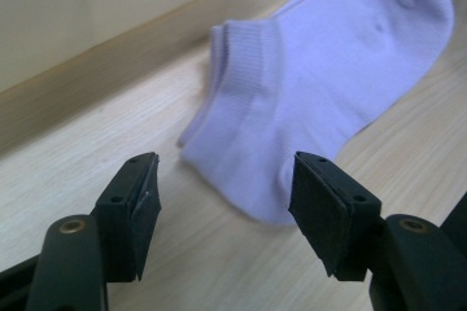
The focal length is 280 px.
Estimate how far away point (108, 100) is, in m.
0.14
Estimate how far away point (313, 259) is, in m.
0.14
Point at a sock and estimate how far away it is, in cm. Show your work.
Pixel: (327, 61)
Endpoints: (250, 23), (366, 125)
Size in the image = √((366 - 250)² + (125 - 23)²) = 154 px
Real size ≈ 9.3 cm
Depth = focal length · real size / size in the image = 280 · 9.3 / 154 = 16.9 cm
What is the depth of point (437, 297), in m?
0.05
